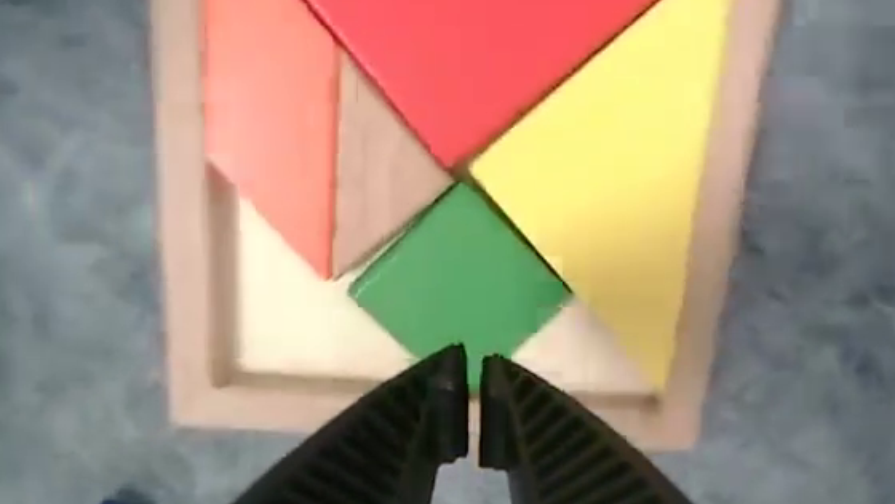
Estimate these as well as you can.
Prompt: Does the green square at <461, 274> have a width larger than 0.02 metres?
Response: Yes.

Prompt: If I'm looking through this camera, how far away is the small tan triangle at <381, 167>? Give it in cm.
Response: 14.8 centimetres.

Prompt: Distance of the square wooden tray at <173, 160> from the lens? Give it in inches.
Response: 5.8 inches.

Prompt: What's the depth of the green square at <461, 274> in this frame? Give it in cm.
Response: 15.4 centimetres.

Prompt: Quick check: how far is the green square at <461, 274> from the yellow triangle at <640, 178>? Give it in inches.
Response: 1.7 inches.

